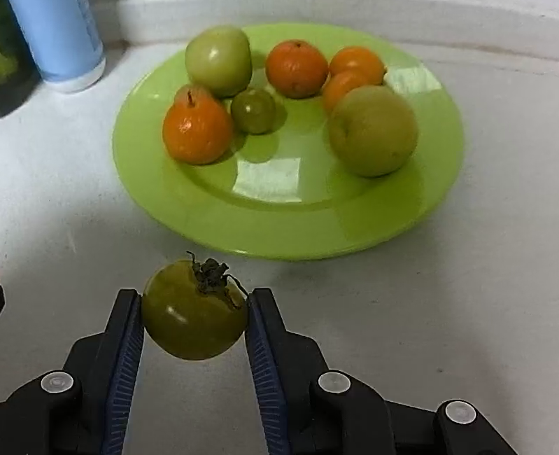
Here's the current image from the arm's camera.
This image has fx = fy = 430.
What is the distance between the surface at (160, 412) and the green tomato at pixel (193, 311), measured point to point?

approximately 90 mm

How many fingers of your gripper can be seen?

Two fingers

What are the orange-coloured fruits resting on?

A green plate

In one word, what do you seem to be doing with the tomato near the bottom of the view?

Grasping

What is the distance between the camera and the surface at (70, 51)?

approximately 287 mm

the depth at the green tomato at pixel (193, 311)?

approximately 110 mm

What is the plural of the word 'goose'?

Geese

